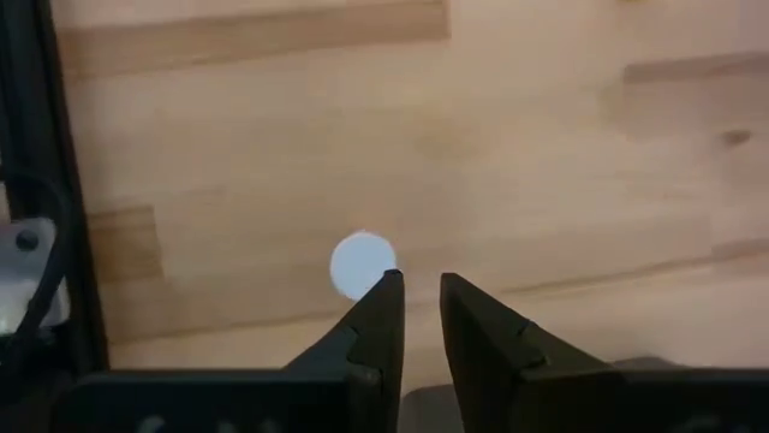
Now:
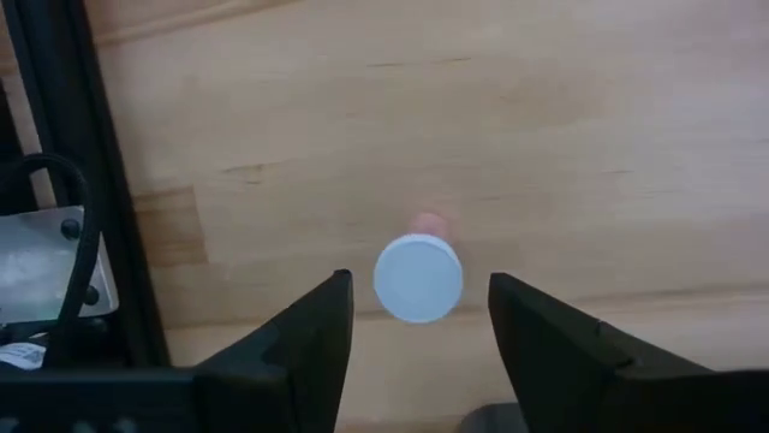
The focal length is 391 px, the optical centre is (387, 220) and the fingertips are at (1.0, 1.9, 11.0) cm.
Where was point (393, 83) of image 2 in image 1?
[333, 125]
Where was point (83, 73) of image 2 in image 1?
[51, 102]
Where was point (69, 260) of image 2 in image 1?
[27, 271]
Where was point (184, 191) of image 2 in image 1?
[143, 210]
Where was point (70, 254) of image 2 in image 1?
[30, 265]
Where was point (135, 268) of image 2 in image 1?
[85, 282]
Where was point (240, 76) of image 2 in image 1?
[203, 114]
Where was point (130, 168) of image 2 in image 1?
[88, 188]
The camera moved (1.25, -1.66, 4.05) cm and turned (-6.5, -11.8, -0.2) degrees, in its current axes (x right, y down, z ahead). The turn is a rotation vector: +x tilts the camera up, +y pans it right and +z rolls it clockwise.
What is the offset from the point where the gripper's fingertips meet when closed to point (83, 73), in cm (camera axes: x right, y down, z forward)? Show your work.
Same point in image 1: (51, 102)
Lens distortion: small
Corrected for the turn = (51, 102) rotated by (6.5, 11.8, 0.2) degrees = (163, 71)
Shift in x = 163 - 83 = 80 px
Pixels from centre = 163 - 387 = -224 px
Depth = (focal length * move right - pixels from centre * move ahead) / shift = (391 * 1.25 - (-224) * 4.05) / 80 = (488.75 - (-907.2)) / 80 = 1395.95 / 80 = 17.4 cm
Right of the camera ~ -13.7 cm
Down from the camera ~ -6.6 cm
From the fingertips = (right, down, depth) - fingertips = (-13.7, -6.6, 17.4) - (1.0, 1.9, 11.0) = (-14.7, -8.5, 6.4) cm
If I closed now, would that point be between the fingertips? no
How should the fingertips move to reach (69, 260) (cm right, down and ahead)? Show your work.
Same point in image 1: (27, 271)
Lens distortion: small
Corrected for the turn = (27, 271) rotated by (6.5, 11.8, 0.2) degrees = (155, 221)
Shift in x = 155 - 69 = 86 px
Pixels from centre = 155 - 387 = -232 px
Depth = (focal length * move right - pixels from centre * move ahead) / shift = (391 * 1.25 - (-232) * 4.05) / 86 = (488.75 - (-939.6)) / 86 = 1428.35 / 86 = 16.6 cm
Right of the camera ~ -13.7 cm
Down from the camera ~ 1.7 cm
From the fingertips = (right, down, depth) - fingertips = (-13.7, 1.7, 16.6) - (1.0, 1.9, 11.0) = (-14.7, -0.2, 5.6) cm
If I closed now, would that point be between the fingertips? no
